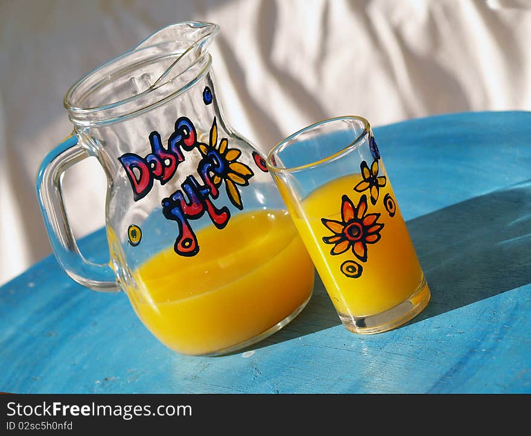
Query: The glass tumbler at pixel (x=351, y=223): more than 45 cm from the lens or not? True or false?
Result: true
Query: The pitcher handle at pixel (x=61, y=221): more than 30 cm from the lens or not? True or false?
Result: true
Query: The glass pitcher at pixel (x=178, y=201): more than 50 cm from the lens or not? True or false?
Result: true
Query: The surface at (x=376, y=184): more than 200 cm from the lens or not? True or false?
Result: false
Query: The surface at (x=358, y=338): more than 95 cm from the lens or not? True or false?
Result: false
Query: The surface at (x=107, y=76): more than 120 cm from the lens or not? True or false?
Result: false
